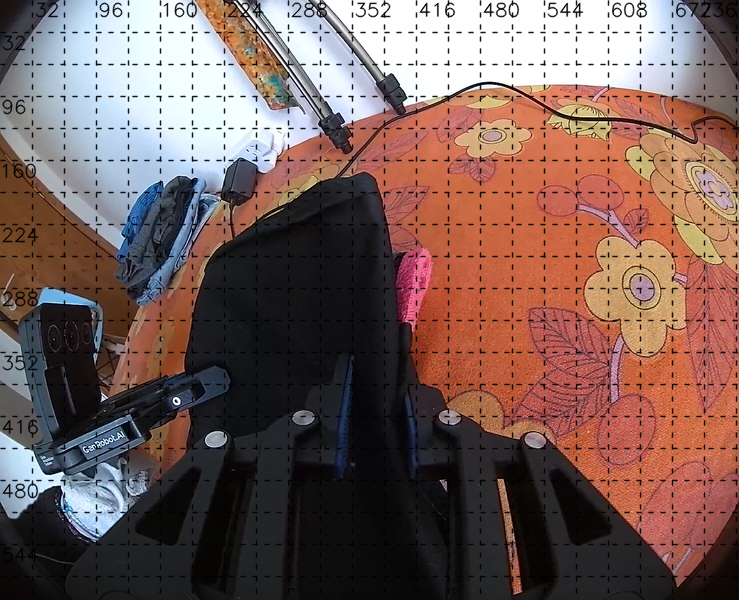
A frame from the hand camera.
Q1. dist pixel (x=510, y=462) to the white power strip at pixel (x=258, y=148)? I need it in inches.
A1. 18.2

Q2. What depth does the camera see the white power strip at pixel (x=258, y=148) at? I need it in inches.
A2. 14.7

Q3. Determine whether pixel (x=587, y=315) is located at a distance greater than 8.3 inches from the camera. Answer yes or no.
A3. no

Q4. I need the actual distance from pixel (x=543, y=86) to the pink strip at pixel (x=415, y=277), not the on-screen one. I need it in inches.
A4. 11.7

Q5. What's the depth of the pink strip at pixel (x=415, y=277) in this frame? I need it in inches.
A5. 5.4

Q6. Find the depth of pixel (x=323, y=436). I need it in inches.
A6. 2.9

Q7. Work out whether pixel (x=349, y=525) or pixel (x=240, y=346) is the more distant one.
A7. pixel (x=240, y=346)

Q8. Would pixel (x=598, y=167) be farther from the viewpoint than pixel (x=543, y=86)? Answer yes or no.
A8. no

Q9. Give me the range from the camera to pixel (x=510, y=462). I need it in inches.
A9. 2.4

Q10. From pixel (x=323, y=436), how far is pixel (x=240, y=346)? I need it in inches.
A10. 4.5

